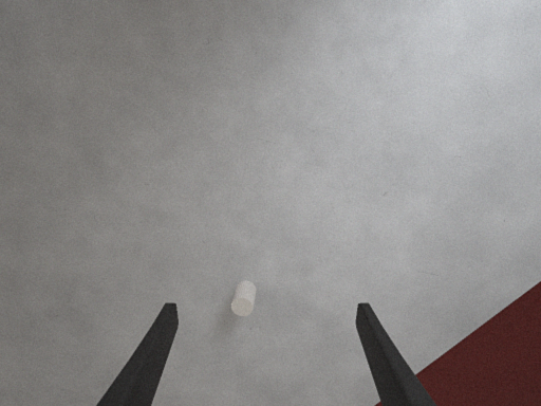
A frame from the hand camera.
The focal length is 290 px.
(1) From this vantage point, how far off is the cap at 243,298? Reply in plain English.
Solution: 10.0 in or so.
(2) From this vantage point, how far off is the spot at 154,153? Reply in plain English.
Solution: 9.8 in or so.
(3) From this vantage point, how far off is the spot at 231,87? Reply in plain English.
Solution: 9.0 in or so.
